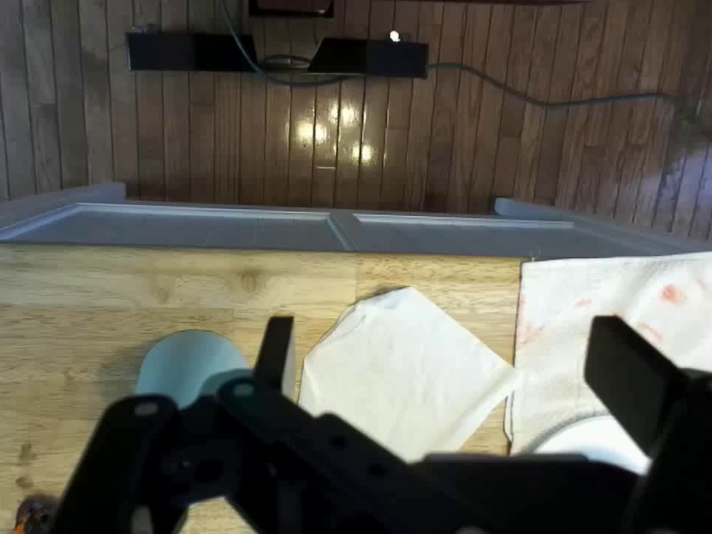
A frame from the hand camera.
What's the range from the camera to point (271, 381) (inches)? 4.8
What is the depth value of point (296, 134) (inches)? 52.1
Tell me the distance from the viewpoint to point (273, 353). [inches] 5.2
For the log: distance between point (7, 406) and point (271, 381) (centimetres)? 40.7
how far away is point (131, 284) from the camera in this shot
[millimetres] 416
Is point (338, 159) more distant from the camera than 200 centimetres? no
